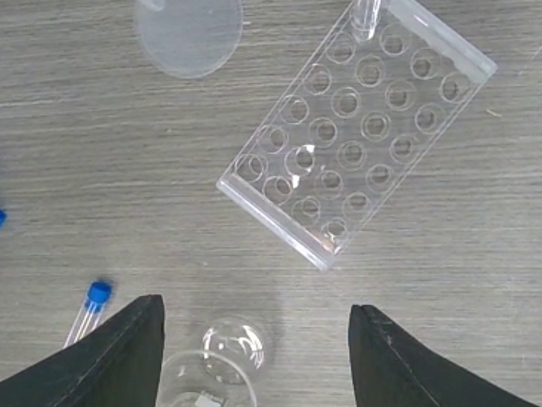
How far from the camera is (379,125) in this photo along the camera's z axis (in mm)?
326

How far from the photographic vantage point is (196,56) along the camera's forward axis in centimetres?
33.7

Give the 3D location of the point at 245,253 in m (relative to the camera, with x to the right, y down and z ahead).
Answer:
(-0.016, 0.031, 0.348)

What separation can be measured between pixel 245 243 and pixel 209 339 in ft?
0.218

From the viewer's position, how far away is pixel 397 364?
9.8 cm

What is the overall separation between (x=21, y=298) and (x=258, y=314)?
15.9 cm

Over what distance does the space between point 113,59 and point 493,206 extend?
0.233m

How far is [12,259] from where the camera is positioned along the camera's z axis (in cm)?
37.3

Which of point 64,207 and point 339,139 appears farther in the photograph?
point 64,207

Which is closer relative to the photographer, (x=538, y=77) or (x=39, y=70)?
(x=538, y=77)

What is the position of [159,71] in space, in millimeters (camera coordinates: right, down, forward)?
(-65, -76, 342)

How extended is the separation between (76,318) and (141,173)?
0.107m

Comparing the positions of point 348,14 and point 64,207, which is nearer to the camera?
point 348,14

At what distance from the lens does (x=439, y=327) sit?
33.5 centimetres

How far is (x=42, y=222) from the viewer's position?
366 mm

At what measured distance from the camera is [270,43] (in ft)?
1.083

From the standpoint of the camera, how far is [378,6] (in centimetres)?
29.3
